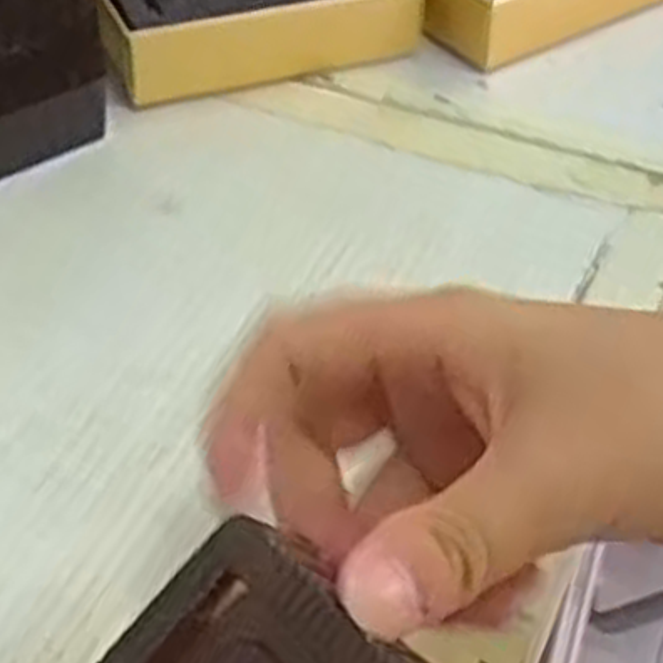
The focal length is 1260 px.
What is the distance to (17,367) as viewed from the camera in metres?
0.368

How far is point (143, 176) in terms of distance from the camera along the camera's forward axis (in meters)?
0.433

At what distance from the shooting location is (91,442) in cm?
34.7

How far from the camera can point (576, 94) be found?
46.0cm

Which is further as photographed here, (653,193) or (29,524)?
(653,193)

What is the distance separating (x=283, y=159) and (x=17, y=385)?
0.127m

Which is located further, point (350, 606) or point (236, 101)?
point (236, 101)

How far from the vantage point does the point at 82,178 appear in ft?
1.418

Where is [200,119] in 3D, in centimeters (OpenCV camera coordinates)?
(-4.8, -7.7, 45.6)

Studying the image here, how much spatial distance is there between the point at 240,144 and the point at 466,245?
93mm

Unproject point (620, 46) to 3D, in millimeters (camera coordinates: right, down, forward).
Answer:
(116, -114, 493)

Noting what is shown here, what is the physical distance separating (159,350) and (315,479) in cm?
11.3

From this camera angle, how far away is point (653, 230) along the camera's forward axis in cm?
41.0

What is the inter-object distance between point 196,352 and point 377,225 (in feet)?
0.266

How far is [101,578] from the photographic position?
1.031 feet

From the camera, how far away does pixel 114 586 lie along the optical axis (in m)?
0.312

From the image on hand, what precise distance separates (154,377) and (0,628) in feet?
0.271

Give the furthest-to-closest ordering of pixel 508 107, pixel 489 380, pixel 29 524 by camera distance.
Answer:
pixel 508 107
pixel 29 524
pixel 489 380

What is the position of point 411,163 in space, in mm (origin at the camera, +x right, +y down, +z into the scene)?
(28, -58, 433)

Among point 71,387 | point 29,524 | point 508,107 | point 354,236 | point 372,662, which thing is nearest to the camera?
point 372,662

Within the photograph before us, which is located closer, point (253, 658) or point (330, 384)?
point (253, 658)

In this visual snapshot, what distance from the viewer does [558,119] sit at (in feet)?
1.474

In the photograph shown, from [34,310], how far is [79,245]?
1.30 inches
